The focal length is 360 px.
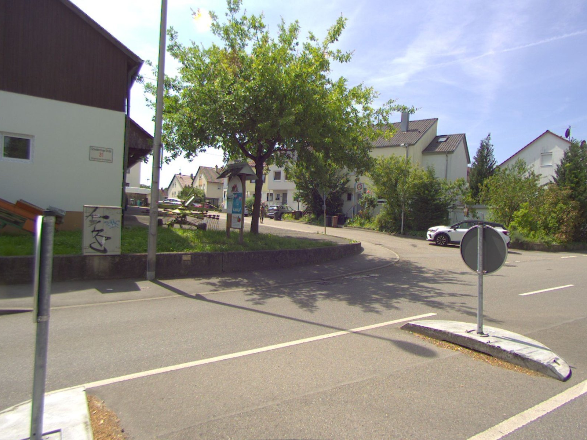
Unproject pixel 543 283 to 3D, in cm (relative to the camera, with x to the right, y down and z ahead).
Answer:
(631, 155, 914)

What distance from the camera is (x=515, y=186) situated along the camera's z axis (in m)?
27.2

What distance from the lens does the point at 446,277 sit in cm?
995

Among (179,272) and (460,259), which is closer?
(460,259)

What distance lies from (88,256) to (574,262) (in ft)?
55.9

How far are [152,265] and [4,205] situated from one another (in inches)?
159

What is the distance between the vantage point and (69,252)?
7.51 meters

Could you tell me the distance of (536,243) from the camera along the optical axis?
21294mm

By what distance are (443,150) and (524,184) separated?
905 centimetres

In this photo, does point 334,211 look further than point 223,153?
Yes

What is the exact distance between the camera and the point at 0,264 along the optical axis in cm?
681

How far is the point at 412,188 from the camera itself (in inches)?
984

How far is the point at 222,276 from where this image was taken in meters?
8.73

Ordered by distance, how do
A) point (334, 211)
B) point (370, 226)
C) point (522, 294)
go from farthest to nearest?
point (334, 211) > point (370, 226) > point (522, 294)

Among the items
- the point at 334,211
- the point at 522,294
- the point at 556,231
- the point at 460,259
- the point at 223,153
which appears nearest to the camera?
the point at 460,259

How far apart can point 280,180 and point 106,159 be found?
36998 millimetres

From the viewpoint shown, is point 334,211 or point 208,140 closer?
point 208,140

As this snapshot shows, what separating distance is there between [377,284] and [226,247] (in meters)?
4.03

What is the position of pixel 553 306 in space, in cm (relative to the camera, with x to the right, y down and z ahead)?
(477, 153, 665)

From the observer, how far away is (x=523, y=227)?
2262 centimetres

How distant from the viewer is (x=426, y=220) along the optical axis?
959 inches

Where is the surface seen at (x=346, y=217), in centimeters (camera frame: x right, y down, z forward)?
(458, -20, 3097)

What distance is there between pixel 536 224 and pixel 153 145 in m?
24.4
